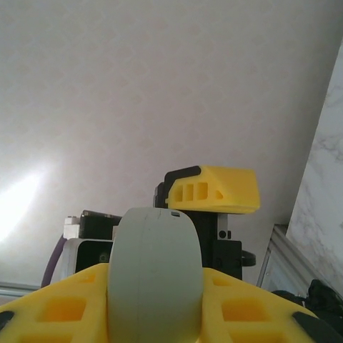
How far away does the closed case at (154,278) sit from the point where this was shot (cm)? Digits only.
7.6
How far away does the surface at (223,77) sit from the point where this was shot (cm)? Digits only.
66.9
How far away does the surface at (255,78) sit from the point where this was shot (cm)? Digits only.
67.7
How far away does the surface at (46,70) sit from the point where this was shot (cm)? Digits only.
62.3
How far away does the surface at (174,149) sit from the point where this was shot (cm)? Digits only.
70.2
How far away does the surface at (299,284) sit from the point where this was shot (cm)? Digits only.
64.1
